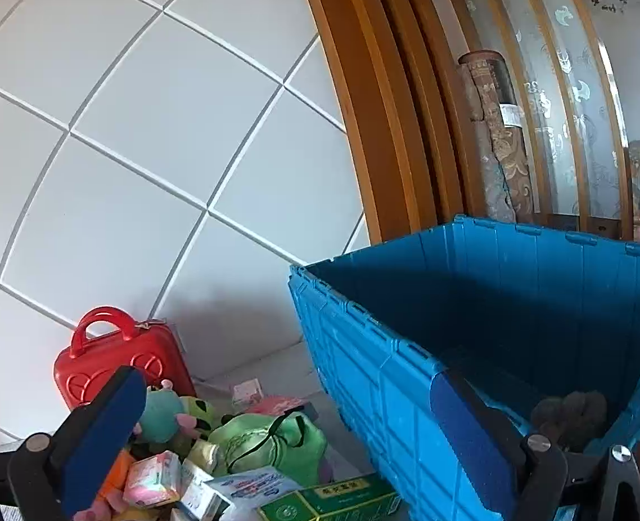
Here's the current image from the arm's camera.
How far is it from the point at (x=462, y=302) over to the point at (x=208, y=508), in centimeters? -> 65.2 cm
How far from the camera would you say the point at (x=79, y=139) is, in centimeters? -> 65.1 cm
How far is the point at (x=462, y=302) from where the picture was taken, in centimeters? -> 74.4 cm
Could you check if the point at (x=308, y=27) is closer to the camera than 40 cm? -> No
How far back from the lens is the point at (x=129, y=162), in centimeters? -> 72.4 cm
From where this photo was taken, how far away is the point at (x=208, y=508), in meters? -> 0.334 m
